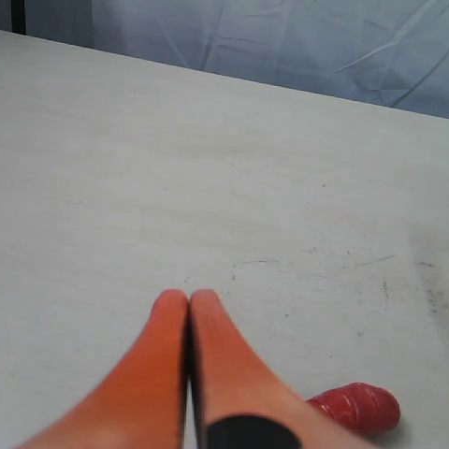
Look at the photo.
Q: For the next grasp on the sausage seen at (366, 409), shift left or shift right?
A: Right.
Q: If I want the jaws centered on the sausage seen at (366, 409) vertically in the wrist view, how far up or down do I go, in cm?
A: Down 12.0 cm.
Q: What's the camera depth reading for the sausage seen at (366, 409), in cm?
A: 25.1 cm.
